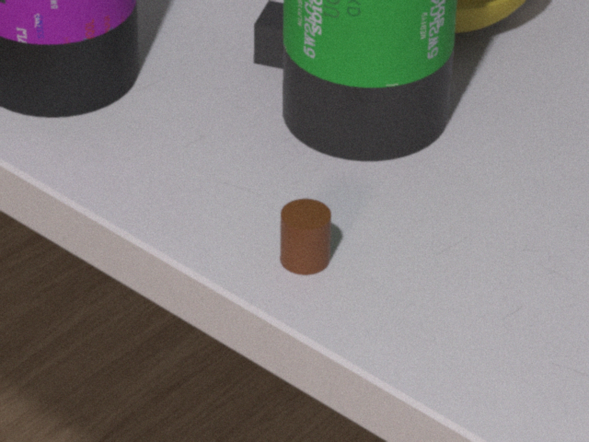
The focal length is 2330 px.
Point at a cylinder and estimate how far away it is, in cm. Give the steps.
Position in the image: (305, 237)
Edge pixels: (305, 199), (305, 274)
Apparent size = 274 − 199 = 75 px
True size ≈ 3.1 cm
Depth = focal length × true size ÷ apparent size = 2330 × 3.1 ÷ 75 = 96.3 cm
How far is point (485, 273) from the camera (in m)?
0.97
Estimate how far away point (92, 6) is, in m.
1.02
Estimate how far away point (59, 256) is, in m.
2.18
